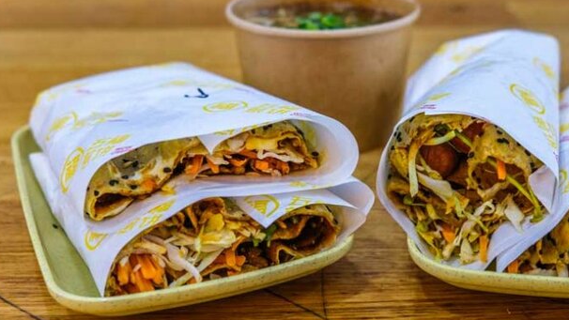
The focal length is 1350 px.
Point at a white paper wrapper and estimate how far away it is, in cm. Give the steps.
Location: (184, 195)
Endpoints: (60, 220), (373, 198)
Apparent size = √((373 − 60)² + (220 − 198)²) = 314 px
Physical size ≈ 14.6 cm
Distance = focal length × physical size / apparent size = 1350 × 14.6 / 314 = 62.8 cm
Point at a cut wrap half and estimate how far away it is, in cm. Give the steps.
Location: (217, 246)
Endpoints: (112, 266), (337, 221)
Apparent size = √((337 − 112)² + (266 − 221)²) = 229 px
Physical size ≈ 10.7 cm
Distance = focal length × physical size / apparent size = 1350 × 10.7 / 229 = 63.1 cm
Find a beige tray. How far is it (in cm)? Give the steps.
Location: (82, 283)
Endpoints: (28, 230), (335, 261)
Apparent size = √((335 − 28)² + (261 − 230)²) = 309 px
Physical size ≈ 14.4 cm
Distance = focal length × physical size / apparent size = 1350 × 14.4 / 309 = 62.9 cm
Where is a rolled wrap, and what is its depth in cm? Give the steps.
Location: (207, 229)
Endpoints: (69, 237), (364, 218)
Apparent size = √((364 − 69)² + (237 − 218)²) = 296 px
Physical size ≈ 13.8 cm
Distance = focal length × physical size / apparent size = 1350 × 13.8 / 296 = 62.9 cm
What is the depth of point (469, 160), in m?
0.636
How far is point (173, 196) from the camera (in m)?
0.623
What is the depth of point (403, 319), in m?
0.631
